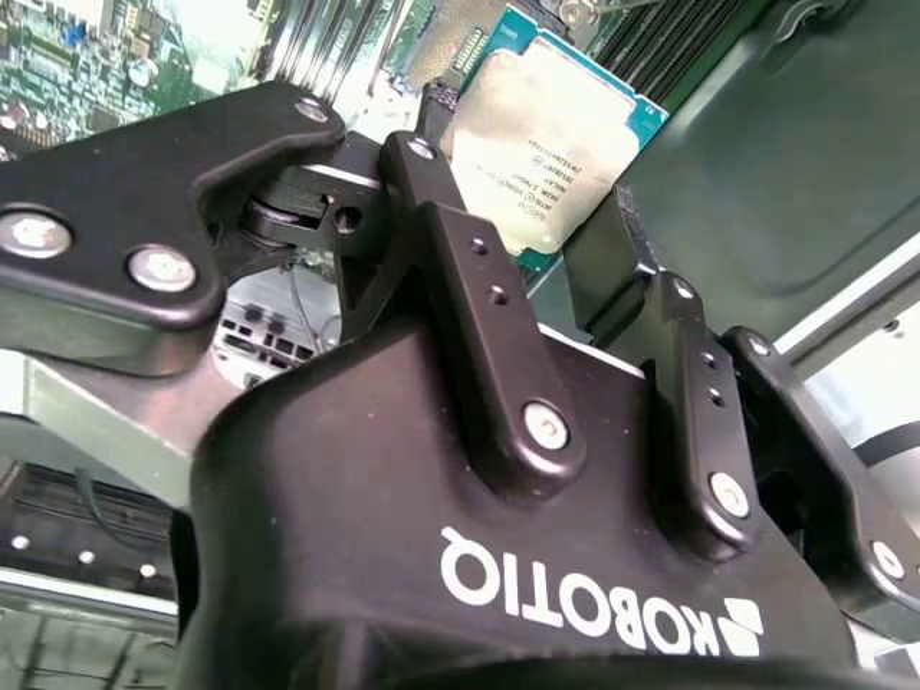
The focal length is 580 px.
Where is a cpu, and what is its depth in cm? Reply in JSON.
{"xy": [564, 145], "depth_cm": 12.7}
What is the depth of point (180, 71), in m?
0.244
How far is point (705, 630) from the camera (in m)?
0.062
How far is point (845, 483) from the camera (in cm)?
8.8
